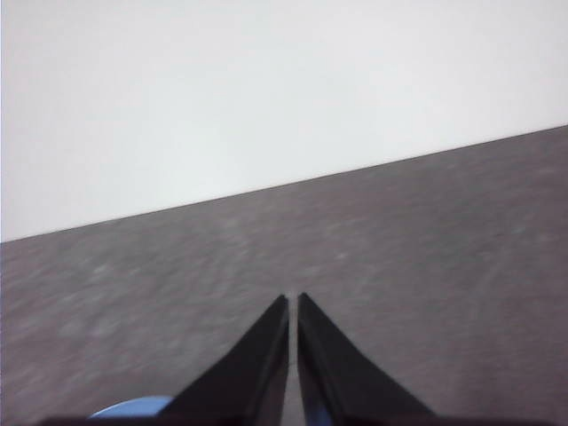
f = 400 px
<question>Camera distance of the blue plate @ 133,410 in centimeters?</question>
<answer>35.0 cm</answer>
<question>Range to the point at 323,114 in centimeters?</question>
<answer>71.4 cm</answer>
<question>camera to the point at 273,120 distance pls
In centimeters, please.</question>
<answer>72.8 cm</answer>
